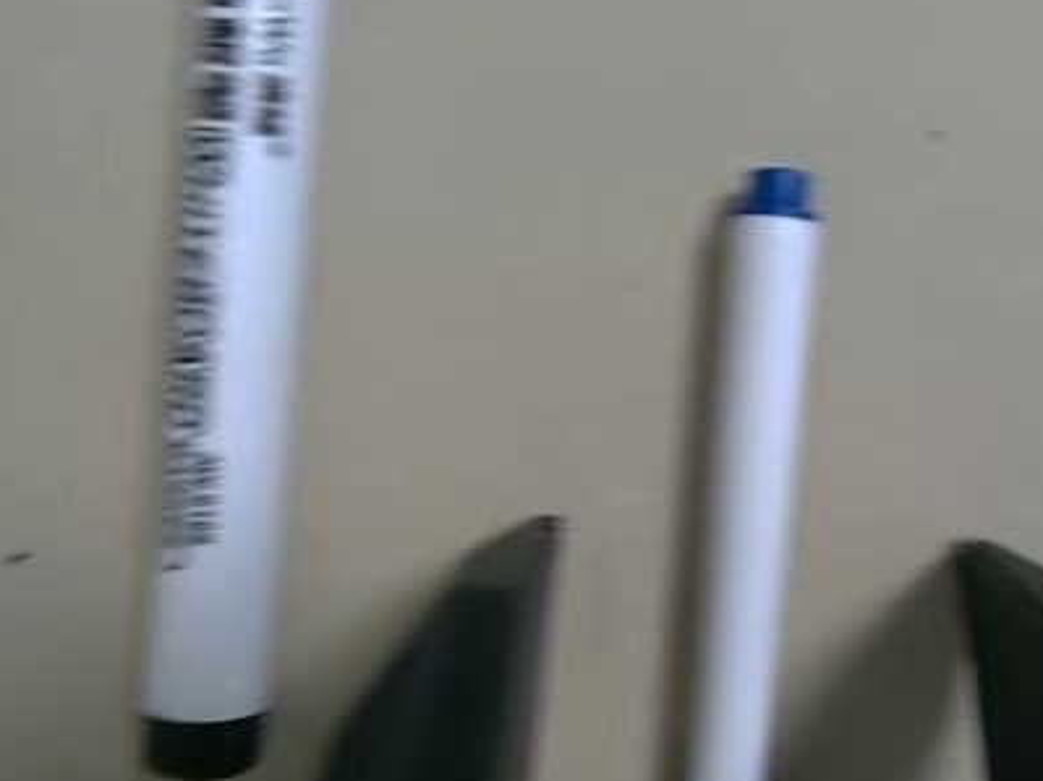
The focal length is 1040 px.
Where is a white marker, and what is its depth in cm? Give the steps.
Location: (260, 16)
Endpoints: (174, 323), (297, 333)
Span in the image = √((297 - 174)² + (333 - 323)²) = 123 px
True span ≈ 1.3 cm
Distance = focal length · true span / span in the image = 1040 · 1.3 / 123 = 11.0 cm
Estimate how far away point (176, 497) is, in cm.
11.8
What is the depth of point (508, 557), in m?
0.110
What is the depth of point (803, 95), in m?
0.115
